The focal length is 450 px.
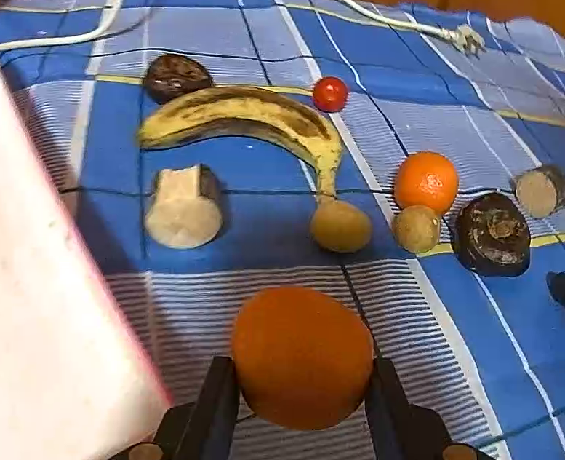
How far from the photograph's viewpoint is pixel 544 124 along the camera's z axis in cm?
38.9

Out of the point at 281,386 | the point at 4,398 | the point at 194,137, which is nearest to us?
the point at 281,386

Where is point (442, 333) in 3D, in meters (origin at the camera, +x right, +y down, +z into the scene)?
(0.075, 0.049, 0.198)

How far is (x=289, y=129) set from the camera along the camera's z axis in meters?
0.258

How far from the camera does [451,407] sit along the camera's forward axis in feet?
0.558

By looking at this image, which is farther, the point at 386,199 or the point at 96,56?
the point at 96,56

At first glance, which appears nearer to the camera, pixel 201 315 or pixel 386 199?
pixel 201 315

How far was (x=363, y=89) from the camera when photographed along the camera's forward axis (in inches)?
13.40

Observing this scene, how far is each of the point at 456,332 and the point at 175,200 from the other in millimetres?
143

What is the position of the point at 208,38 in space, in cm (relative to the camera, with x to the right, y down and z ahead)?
(-6.4, -16.3, 35.2)

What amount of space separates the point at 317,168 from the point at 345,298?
0.269ft

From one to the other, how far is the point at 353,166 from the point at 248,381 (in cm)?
19.2

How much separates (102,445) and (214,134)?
18.3 centimetres

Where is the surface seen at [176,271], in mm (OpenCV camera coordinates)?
(-47, 18, 193)

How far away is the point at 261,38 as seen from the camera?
36.9 cm

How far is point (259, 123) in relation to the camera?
25.7 centimetres

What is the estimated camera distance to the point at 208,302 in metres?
0.186

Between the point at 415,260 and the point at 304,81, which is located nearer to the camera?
the point at 415,260

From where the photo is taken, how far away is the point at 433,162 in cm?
23.6

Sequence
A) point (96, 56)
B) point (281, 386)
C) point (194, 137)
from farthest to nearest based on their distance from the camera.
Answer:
point (96, 56)
point (194, 137)
point (281, 386)

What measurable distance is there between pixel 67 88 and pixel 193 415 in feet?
0.828

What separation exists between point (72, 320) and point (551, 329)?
0.785 ft

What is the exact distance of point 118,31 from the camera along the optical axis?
33.9 centimetres
